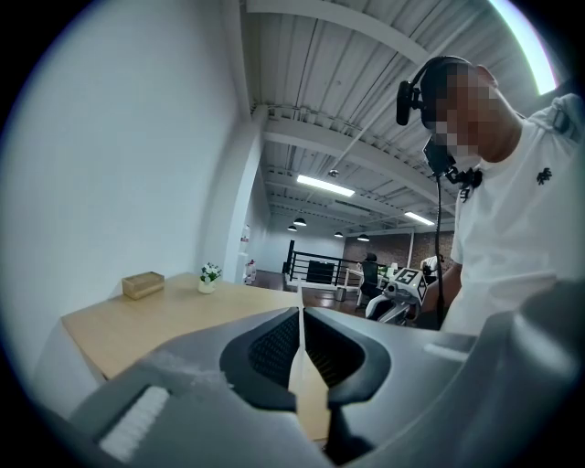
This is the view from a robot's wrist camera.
Prompt: Distance of pixel (347, 211) from the lens? No need to be exact.
Response: Close to 3.9 meters.

Prompt: How far into the scene is pixel (414, 277), counting from the camera? No need to be exact.
Response: Maybe 0.3 meters.

Prompt: How far back from the lens is pixel (289, 198)? No need to be exact.
Response: Its depth is about 4.0 meters.

Prompt: Between pixel (368, 171) and pixel (393, 243), which is at greater depth?
Response: Pixel (393, 243) is further away.

Prompt: distance from camera to pixel (313, 205)? No need to be exact.
Response: That's 4.0 meters.

Prompt: please estimate depth for pixel (314, 296)
No need to be exact.
Response: Roughly 2.8 meters.

